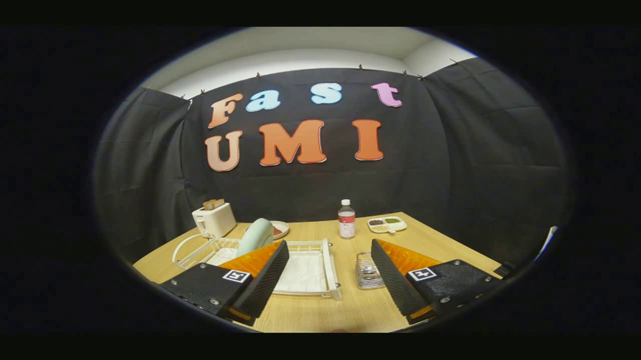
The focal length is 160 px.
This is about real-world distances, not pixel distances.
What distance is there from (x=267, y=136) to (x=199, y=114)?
619mm

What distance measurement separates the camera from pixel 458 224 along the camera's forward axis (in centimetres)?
75.5

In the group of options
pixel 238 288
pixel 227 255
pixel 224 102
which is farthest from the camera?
pixel 224 102

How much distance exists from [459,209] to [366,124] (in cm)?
82.1

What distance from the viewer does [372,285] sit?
28.0cm

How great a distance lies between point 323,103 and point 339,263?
0.832 metres

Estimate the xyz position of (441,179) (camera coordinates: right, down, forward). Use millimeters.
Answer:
(708, -51, 806)

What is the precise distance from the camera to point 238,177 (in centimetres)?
80.3

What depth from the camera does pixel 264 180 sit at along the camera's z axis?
804 millimetres

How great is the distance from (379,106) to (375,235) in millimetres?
748

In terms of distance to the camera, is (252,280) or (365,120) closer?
(252,280)

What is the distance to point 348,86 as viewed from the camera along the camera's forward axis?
750 millimetres

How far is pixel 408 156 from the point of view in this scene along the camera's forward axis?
2.610 ft

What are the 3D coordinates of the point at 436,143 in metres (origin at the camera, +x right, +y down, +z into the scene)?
(0.674, -0.298, 0.782)

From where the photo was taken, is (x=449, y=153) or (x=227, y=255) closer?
(x=227, y=255)

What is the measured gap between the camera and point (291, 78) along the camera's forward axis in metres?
0.745

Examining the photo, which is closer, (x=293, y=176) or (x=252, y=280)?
(x=252, y=280)

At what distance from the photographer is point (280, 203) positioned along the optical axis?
819mm

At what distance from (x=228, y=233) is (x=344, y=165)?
675 millimetres

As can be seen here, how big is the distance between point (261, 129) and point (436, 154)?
1009 mm

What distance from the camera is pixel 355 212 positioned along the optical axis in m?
0.830

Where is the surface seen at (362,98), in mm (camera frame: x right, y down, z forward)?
(207, -554, 758)

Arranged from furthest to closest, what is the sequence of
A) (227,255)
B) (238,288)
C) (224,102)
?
(224,102) → (227,255) → (238,288)
